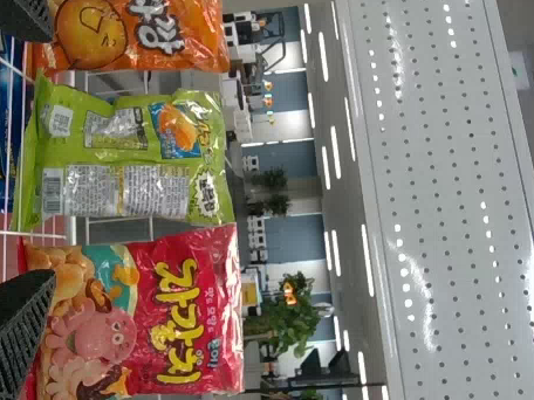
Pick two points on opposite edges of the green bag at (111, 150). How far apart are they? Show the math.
True span ≈ 20.9 cm
Edge pixels: (22, 154), (224, 146)
Apparent span = √((224 - 22)² + (154 - 146)²) = 202 px
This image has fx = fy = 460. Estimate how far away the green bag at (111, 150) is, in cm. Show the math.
Depth = focal length × true span / apparent span = 460 × 20.9 / 202 = 47.6 cm
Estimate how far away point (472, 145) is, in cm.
49.7
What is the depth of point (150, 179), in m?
0.48
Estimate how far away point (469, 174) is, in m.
0.49
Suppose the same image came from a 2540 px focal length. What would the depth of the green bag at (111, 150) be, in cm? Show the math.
Depth = focal length × true span / apparent span = 2540 × 20.9 / 202 = 262.8 cm
